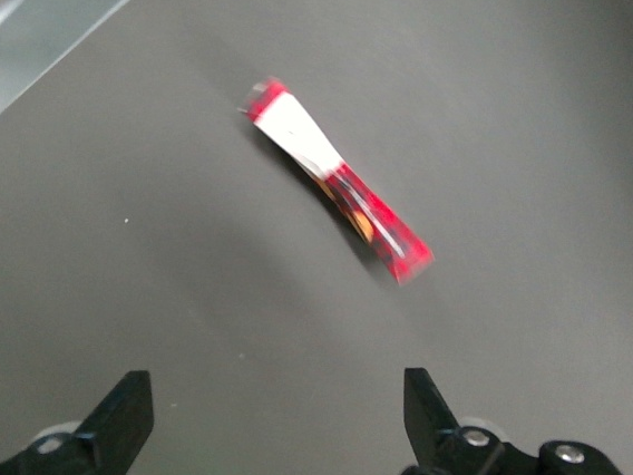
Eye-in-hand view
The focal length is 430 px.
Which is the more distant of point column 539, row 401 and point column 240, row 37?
point column 539, row 401
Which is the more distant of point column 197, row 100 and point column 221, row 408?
point column 221, row 408
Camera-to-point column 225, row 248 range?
roughly 502mm
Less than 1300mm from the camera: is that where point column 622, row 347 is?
yes
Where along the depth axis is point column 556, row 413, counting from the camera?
roughly 535mm
